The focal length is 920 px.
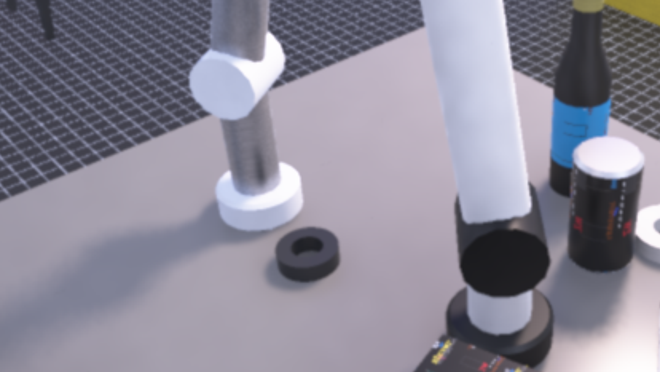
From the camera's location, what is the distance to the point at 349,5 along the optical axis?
293.6 centimetres

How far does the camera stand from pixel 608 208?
81.9 centimetres

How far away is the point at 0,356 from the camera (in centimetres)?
87.5

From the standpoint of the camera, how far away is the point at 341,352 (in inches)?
32.63

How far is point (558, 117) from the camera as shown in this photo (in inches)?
36.55
